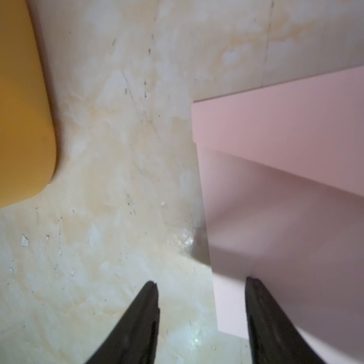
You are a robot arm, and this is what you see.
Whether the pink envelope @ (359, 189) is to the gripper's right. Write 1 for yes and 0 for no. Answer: 1
